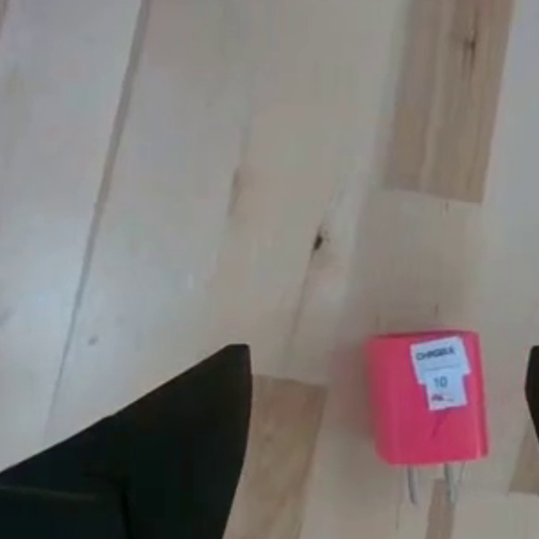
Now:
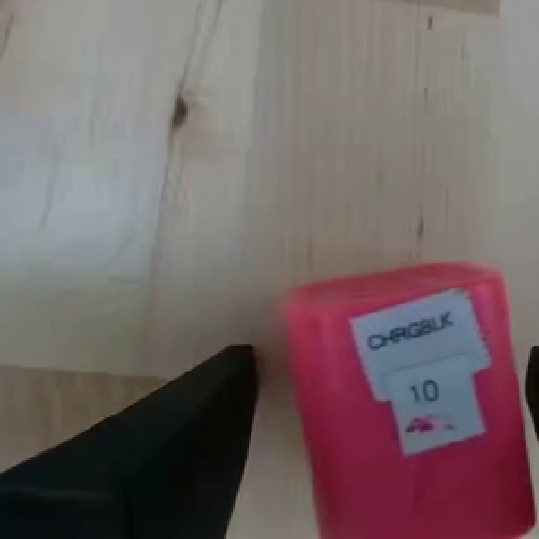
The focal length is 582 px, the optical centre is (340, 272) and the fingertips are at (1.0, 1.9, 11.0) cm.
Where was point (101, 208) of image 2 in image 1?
[271, 290]
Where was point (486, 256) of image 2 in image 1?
[470, 324]
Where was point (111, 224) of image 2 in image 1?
[275, 299]
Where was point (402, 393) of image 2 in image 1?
[430, 381]
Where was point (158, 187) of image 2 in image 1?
[302, 280]
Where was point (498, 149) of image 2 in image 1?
[479, 271]
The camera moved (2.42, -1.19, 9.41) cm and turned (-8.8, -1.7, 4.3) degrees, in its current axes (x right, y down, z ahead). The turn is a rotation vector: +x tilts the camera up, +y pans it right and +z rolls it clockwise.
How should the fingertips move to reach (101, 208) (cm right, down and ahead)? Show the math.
Same point in image 1: (271, 290)
Lens distortion: small
Without the rotation = (271, 290) rotated by (8.8, 1.7, -4.3) degrees = (286, 205)
Parallax in x = 286 - 101 = 185 px
Pixels from centre = 286 - 340 = -54 px
Depth = (focal length × move right - pixels from centre × move ahead) / parallax = (582 × 2.42 - (-54) × 9.41) / 185 = (1408.44 - (-508.14)) / 185 = 1916.58 / 185 = 10.4 cm
Right of the camera = (x - centre x) × depth / focal length = (101 - 340) × 10.4 / 582 = -4.3 cm
Down from the camera = (y - centre y) × depth / focal length = (208 - 272) × 10.4 / 582 = -1.1 cm
Offset = (right, down, depth) - fingertips = (-4.3, -1.1, 10.4) - (1.0, 1.9, 11.0) = (-5.3, -3.0, -0.6) cm
Would closing now pinch that exact spot? no
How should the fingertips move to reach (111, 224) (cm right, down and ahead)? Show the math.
Same point in image 1: (275, 299)
Lens distortion: small
Without the rotation = (275, 299) rotated by (8.8, 1.7, -4.3) degrees = (291, 214)
Parallax in x = 291 - 111 = 180 px
Pixels from centre = 291 - 340 = -49 px
Depth = (focal length × move right - pixels from centre × move ahead) / parallax = (582 × 2.42 - (-49) × 9.41) / 180 = (1408.44 - (-461.09)) / 180 = 1869.53 / 180 = 10.4 cm
Right of the camera = (x - centre x) × depth / focal length = (111 - 340) × 10.4 / 582 = -4.1 cm
Down from the camera = (y - centre y) × depth / focal length = (224 - 272) × 10.4 / 582 = -0.9 cm
Offset = (right, down, depth) - fingertips = (-4.1, -0.9, 10.4) - (1.0, 1.9, 11.0) = (-5.1, -2.8, -0.6) cm
Would closing now pinch that exact spot? no
